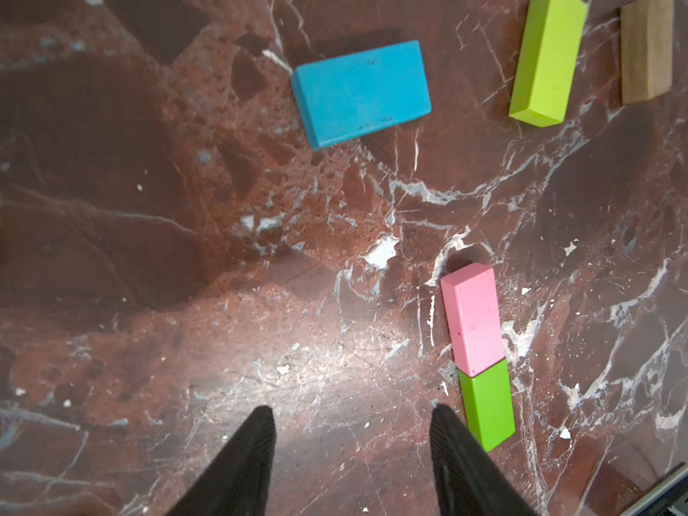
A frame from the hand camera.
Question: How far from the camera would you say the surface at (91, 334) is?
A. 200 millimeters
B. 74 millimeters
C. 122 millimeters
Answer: C

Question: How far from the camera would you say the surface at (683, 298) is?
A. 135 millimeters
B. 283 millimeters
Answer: B

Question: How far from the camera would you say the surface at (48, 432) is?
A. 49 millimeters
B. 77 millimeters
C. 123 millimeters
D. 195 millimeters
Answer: C

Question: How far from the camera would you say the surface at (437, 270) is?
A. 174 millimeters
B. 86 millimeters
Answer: A

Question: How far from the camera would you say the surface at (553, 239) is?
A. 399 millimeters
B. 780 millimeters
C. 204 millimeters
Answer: C

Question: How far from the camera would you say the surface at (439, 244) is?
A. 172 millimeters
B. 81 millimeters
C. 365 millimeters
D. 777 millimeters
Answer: A

